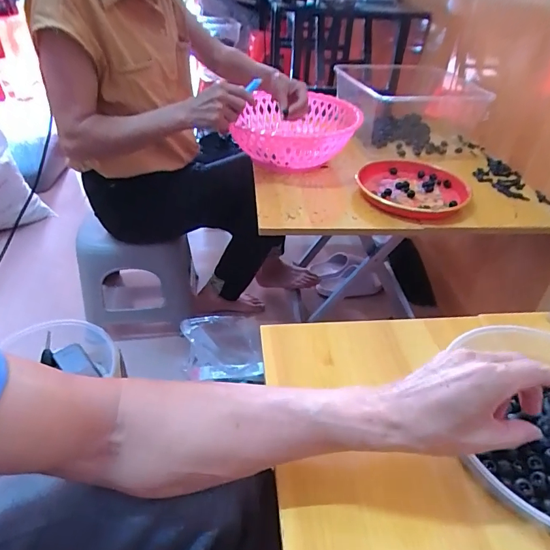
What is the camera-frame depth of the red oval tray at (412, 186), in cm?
83.2
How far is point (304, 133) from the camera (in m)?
0.883
